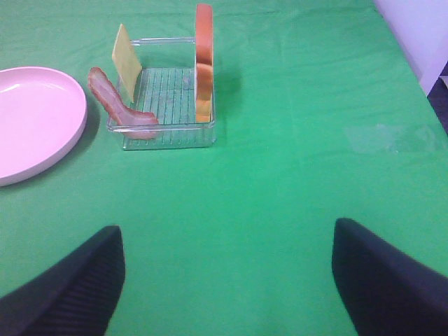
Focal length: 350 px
How far from the camera would you say the reddish bacon strip seen at 101,87 is? Use a full sentence.

The reddish bacon strip seen at 101,87 lies at roughly 41.7 centimetres from the camera.

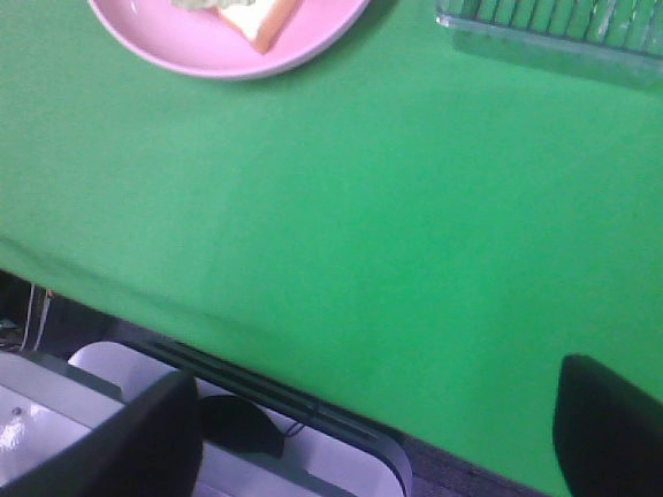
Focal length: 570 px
How far from the camera would you say the bread slice is? Use a full sentence.

The bread slice lies at roughly 35.2 centimetres from the camera.

